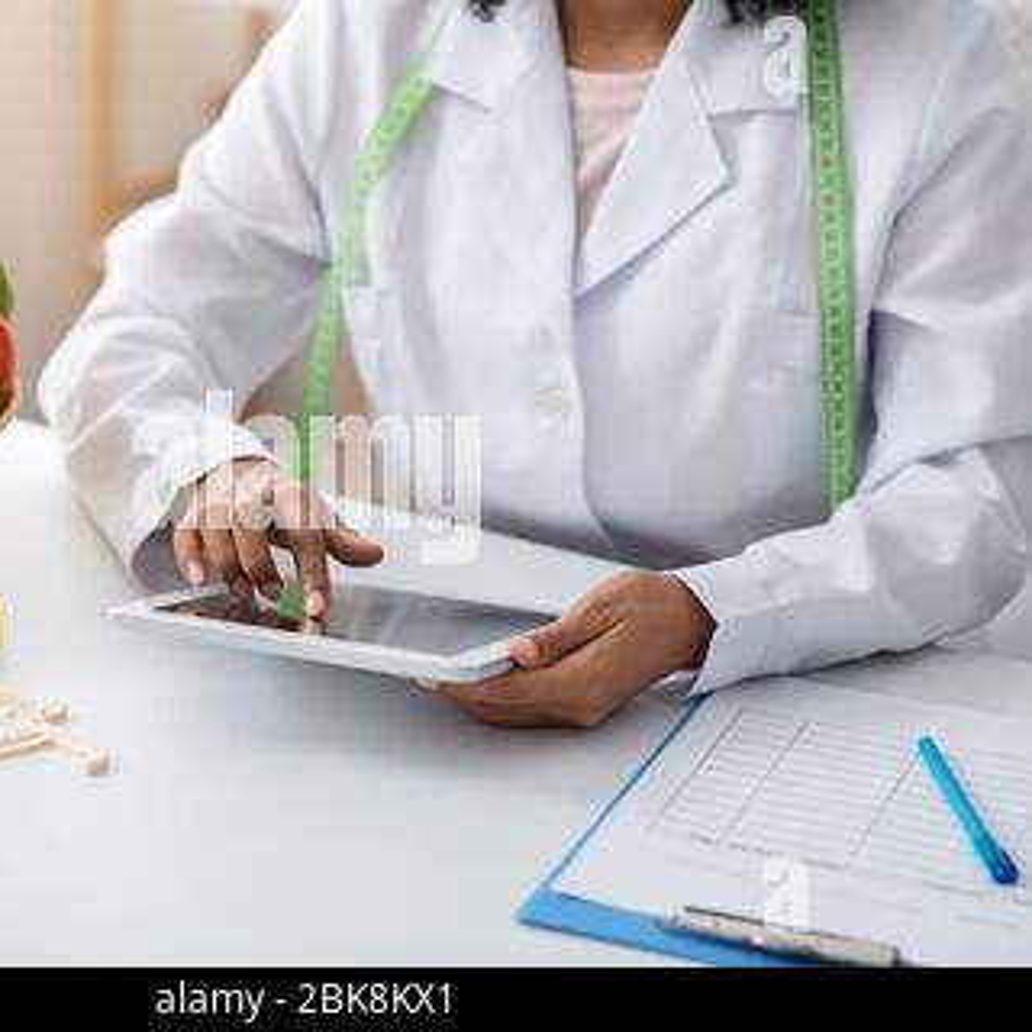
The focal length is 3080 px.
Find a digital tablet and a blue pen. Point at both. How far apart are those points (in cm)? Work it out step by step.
Digital tablet: pixel (349, 630), depth ≈ 153.6 cm
Blue pen: pixel (969, 814), depth ≈ 141.3 cm
Offset across the image ≈ 29.3 cm
Depth offset = 153.6 - 141.3 = 12.3 cm
Distance = sqrt(offset across the image^2 + depth offset^2) = sqrt(29.3^2 + 12.3^2) = 31.8 cm
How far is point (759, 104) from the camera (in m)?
1.73
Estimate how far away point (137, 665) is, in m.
1.58
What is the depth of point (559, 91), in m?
1.80
